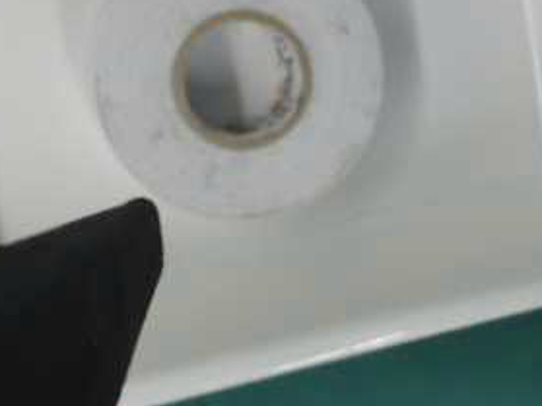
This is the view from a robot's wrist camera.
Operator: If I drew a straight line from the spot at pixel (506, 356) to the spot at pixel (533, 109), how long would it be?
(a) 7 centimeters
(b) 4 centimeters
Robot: (a)
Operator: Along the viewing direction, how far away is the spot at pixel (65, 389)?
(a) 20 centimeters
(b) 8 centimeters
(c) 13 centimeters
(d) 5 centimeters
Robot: (c)
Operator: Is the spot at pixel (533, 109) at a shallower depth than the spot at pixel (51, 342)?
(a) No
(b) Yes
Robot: (a)
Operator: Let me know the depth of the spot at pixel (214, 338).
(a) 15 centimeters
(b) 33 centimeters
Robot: (b)
